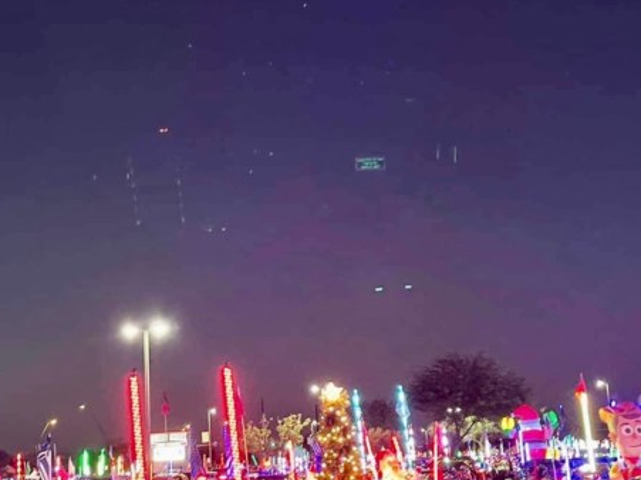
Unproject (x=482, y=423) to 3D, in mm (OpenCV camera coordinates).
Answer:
(12569, 14403, 71747)

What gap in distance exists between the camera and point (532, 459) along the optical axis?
49851 mm

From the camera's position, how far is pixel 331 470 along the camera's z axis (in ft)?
64.5

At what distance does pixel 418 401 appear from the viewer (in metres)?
71.9

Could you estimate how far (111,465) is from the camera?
73.2 m

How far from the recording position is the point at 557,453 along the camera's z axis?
54508mm

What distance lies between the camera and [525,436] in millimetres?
43754

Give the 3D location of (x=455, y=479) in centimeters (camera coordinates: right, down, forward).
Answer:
(490, 874, 3330)

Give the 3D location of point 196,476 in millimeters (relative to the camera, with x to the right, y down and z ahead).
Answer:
(-5420, 10396, 39383)

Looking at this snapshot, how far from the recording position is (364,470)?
20514 mm

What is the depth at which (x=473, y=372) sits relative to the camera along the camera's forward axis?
7200 centimetres

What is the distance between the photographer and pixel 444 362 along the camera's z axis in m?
72.8
